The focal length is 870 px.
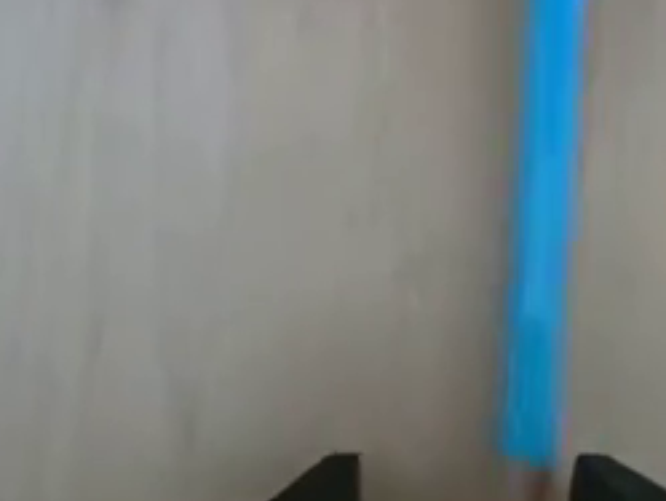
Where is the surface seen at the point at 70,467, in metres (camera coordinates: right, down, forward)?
(-0.034, 0.029, 0.113)

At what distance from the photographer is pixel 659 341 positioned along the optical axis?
115 millimetres

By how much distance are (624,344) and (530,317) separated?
0.014 m

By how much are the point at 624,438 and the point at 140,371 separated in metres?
0.065

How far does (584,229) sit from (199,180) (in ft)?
0.173

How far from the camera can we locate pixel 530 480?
0.366 feet

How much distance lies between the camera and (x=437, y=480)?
11.2 centimetres

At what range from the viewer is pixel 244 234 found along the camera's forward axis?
0.389 ft

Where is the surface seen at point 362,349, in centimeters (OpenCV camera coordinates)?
(0.4, 1.3, 11.5)

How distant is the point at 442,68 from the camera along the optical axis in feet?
0.402

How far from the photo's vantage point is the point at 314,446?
113mm

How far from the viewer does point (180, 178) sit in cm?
12.0

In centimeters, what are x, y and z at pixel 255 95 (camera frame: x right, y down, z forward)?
(-1.0, -2.1, 12.2)

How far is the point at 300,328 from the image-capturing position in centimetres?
11.6

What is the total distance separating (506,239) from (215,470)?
50mm

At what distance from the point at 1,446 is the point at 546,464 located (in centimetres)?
7.2

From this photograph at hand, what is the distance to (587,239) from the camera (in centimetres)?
11.8
